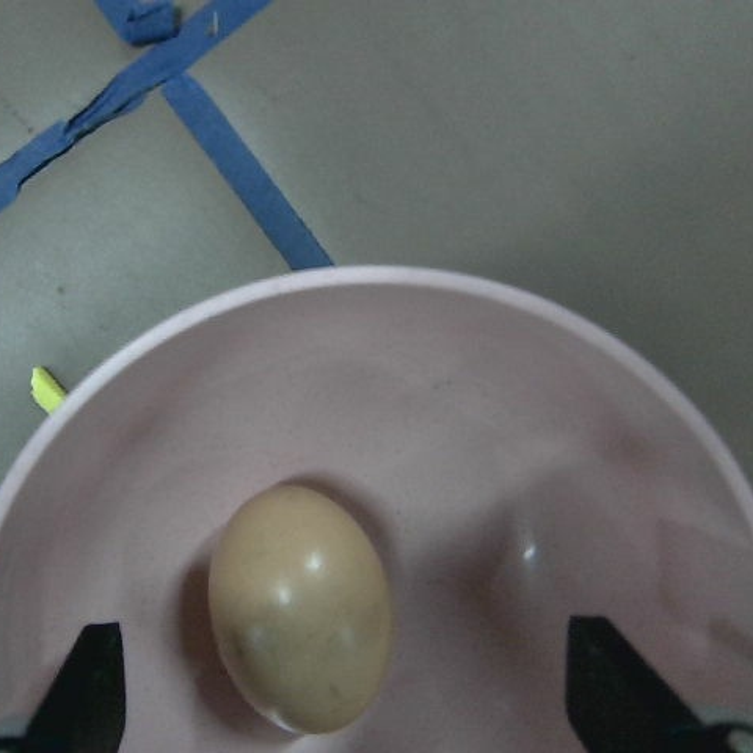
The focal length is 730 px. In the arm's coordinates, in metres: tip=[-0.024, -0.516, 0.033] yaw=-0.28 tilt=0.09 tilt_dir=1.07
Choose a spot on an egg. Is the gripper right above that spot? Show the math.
Egg: at (298, 626)
Where the gripper would land: (339, 636)
Offset right in the picture ≈ -0.008 m
Offset up in the picture ≈ 0.003 m
Picture right, in the arm's axes = (cos(yaw), sin(yaw)) = (cos(-0.28), sin(-0.28)) = (0.961, -0.276)
Picture up, in the arm's axes = (-sin(yaw), cos(yaw)) = (0.276, 0.961)
Move = offset right · picture right + offset up · picture up = -0.008 · (0.961, -0.276) + 0.003 · (0.276, 0.961) = (-0.007, 0.005) m
New position = tip + move = (-0.024, -0.516) + (-0.007, 0.005) = (-0.031, -0.511) m
Length of the move = √((-0.007)² + 0.005²) = 0.009 m
Lined up (within 0.02 m)? 0.009 < 0.02, so yes
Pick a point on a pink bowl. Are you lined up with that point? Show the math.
Pink bowl: at (483, 391)
Where the gripper would land: (339, 636)
Offset right in the picture ≈ 0.033 m
Offset up in the picture ≈ 0.054 m
Picture right, in the arm's axes = (cos(yaw), sin(yaw)) = (cos(-0.28), sin(-0.28)) = (0.961, -0.276)
Picture up, in the arm's axes = (-sin(yaw), cos(yaw)) = (0.276, 0.961)
Move = offset right · picture right + offset up · picture up = 0.033 · (0.961, -0.276) + 0.054 · (0.276, 0.961) = (0.047, 0.043) m
New position = tip + move = (-0.024, -0.516) + (0.047, 0.043) = (0.023, -0.473) m
Length of the move = √(0.047² + 0.043²) = 0.064 m
Lined up (within 0.02 m)? 0.064 ≥ 0.02, so no
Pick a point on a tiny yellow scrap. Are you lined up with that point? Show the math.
Tiny yellow scrap: at (50, 388)
Where the gripper would land: (339, 636)
Offset right in the picture ≈ -0.072 m
Offset up in the picture ≈ 0.056 m
Picture right, in the arm's axes = (cos(yaw), sin(yaw)) = (cos(-0.28), sin(-0.28)) = (0.961, -0.276)
Picture up, in the arm's axes = (-sin(yaw), cos(yaw)) = (0.276, 0.961)
Move = offset right · picture right + offset up · picture up = -0.072 · (0.961, -0.276) + 0.056 · (0.276, 0.961) = (-0.054, 0.074) m
New position = tip + move = (-0.024, -0.516) + (-0.054, 0.074) = (-0.078, -0.442) m
Length of the move = √((-0.054)² + 0.074²) = 0.092 m
Lined up (within 0.02 m)? 0.092 ≥ 0.02, so no
